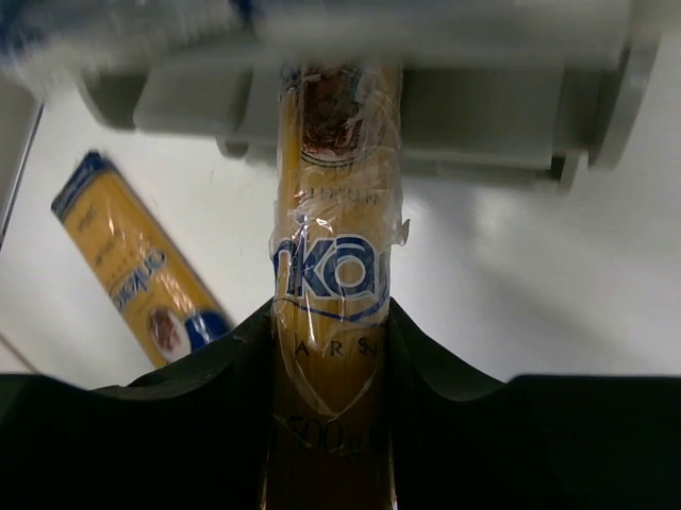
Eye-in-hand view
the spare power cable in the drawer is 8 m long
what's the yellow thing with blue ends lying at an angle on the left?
a packet of pasta, looks like spaghetti
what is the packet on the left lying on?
a white surface
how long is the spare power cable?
8 m
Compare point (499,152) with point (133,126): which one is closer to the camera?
Point (499,152).
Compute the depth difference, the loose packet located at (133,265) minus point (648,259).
11.9cm.
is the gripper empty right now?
no, it's holding a packet
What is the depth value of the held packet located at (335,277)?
11.1cm.
